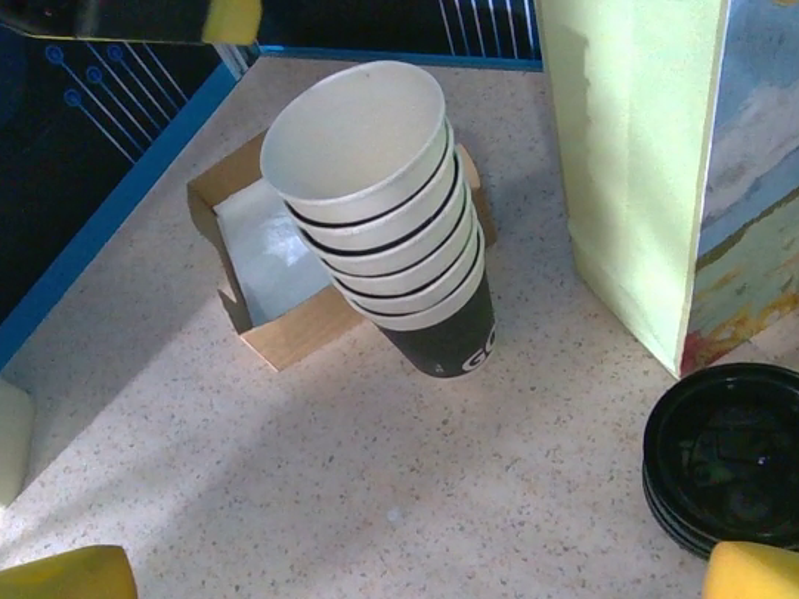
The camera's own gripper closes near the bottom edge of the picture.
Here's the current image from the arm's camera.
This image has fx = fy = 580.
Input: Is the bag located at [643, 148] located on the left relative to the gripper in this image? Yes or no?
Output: No
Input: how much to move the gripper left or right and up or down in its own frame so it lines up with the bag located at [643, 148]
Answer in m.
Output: 0.097 metres to the right and 0.045 metres up
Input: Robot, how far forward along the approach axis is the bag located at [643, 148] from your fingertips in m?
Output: 0.190 metres
